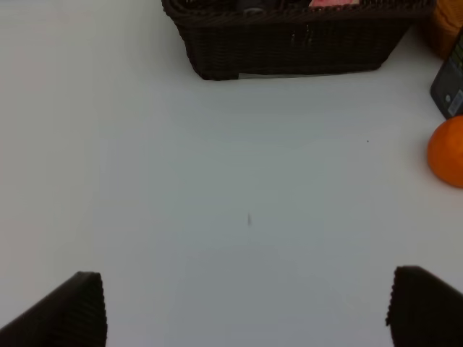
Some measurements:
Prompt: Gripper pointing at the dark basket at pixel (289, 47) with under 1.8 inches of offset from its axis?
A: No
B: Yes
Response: A

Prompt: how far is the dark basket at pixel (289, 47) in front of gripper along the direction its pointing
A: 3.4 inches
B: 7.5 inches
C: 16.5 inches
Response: C

